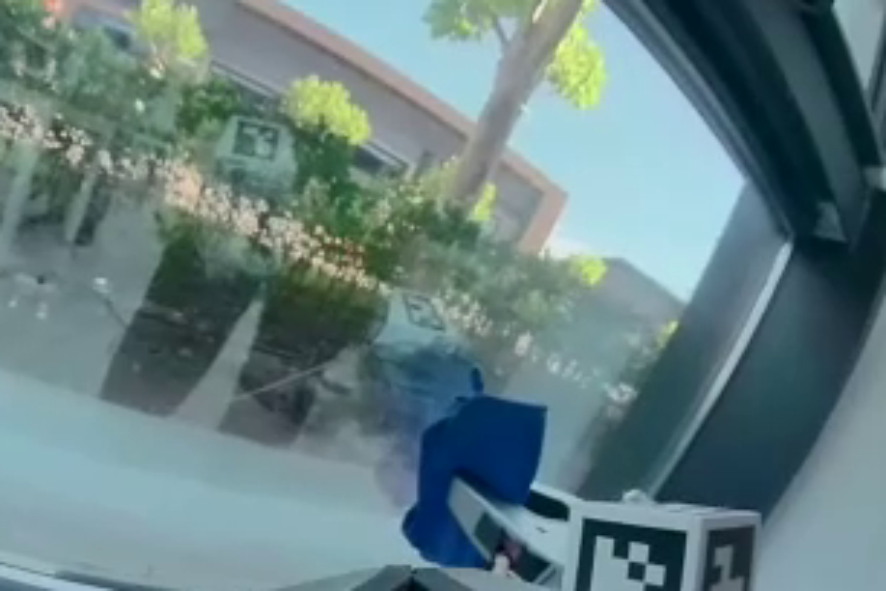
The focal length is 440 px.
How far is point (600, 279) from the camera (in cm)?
39.0
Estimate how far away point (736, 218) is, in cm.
39.9
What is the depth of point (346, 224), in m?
0.30
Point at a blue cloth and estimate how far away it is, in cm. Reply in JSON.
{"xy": [479, 476], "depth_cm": 29.7}
